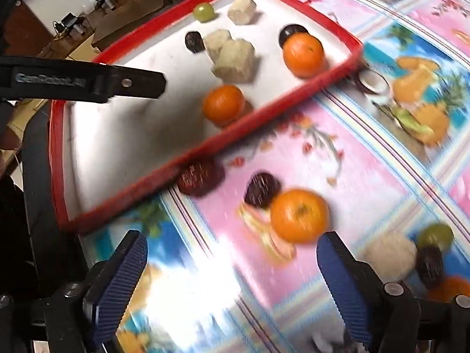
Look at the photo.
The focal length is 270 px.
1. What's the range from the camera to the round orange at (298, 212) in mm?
150 millimetres
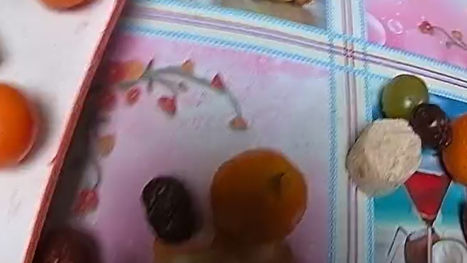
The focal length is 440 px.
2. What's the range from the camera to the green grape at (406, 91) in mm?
190 millimetres
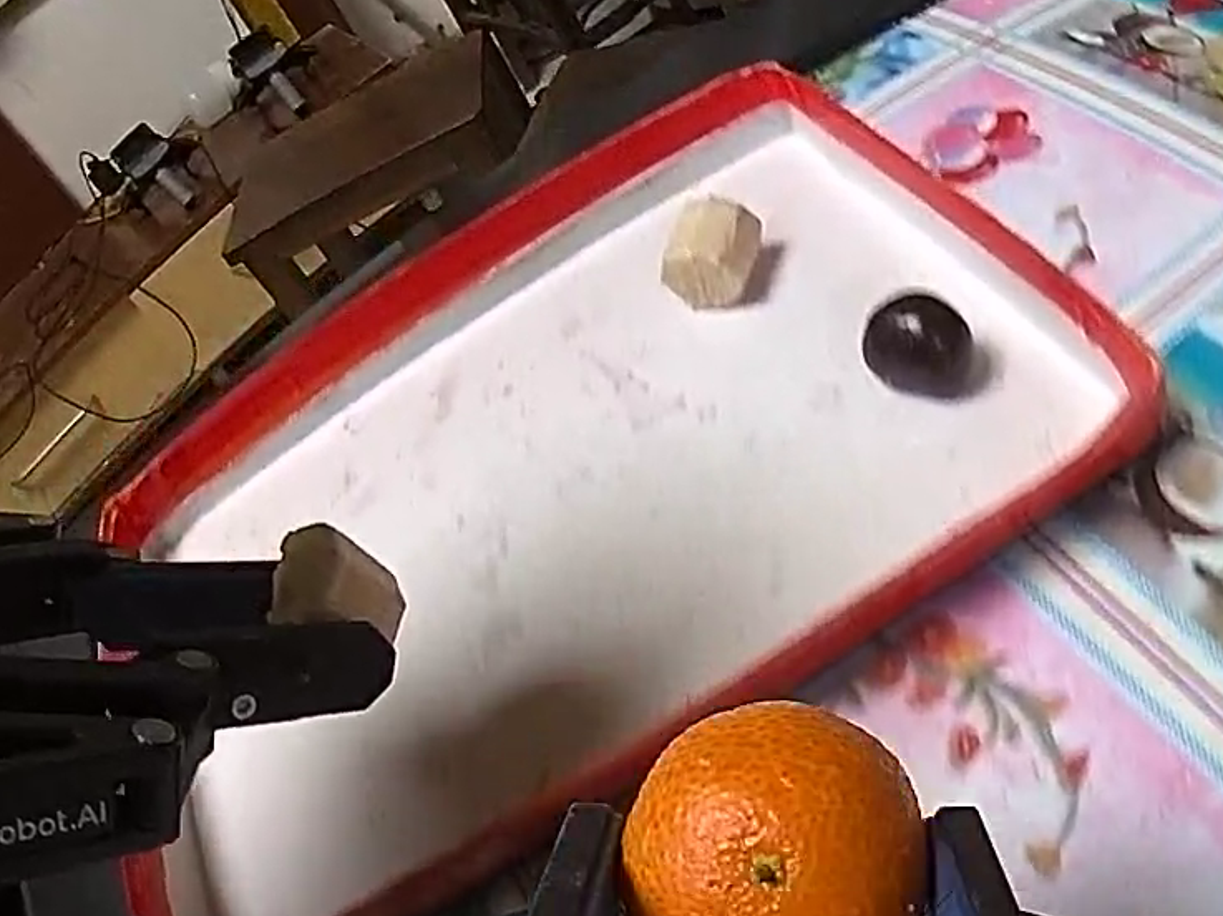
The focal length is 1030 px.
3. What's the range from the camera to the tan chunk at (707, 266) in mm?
296 millimetres
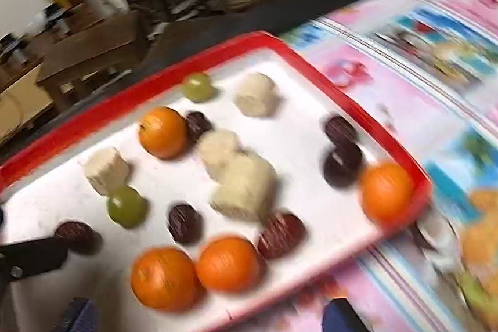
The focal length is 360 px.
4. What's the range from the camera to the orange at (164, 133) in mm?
246 millimetres
